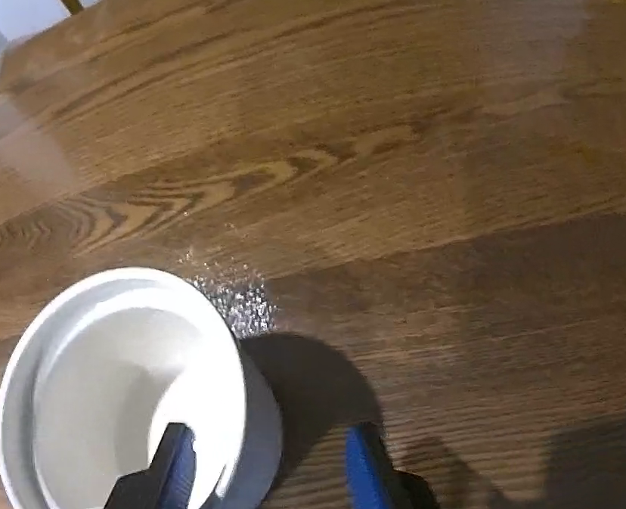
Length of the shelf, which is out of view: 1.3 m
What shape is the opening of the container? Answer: The opening is round.
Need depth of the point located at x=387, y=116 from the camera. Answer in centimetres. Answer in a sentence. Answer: The image puts the point located at x=387, y=116 at a depth of 21.4 cm.
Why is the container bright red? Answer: It isn't red; it's white.
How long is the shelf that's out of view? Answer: The shelf is 1.3 m long.
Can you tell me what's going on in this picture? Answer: A gripper with dark and blue fingers reaches over the rim of a white container on a brown wooden surface, with small shiny specks scattered beside it.
